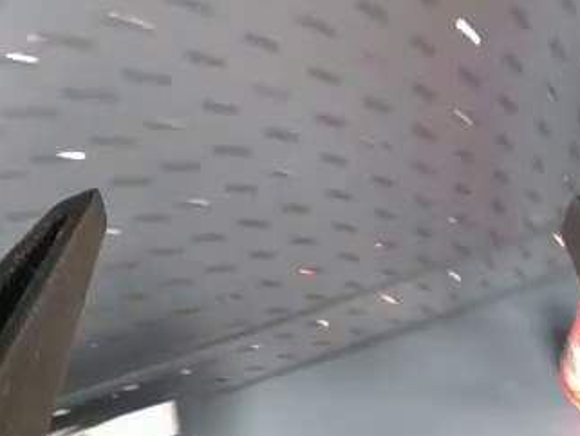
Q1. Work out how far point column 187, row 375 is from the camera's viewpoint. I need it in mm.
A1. ~387 mm

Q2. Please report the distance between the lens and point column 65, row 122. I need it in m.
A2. ~0.278 m

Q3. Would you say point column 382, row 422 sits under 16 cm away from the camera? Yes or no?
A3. No

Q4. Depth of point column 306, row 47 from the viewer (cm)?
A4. ~29.5 cm

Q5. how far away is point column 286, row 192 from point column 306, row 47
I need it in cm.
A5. ~8.6 cm

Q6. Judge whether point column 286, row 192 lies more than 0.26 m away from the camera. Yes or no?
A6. Yes

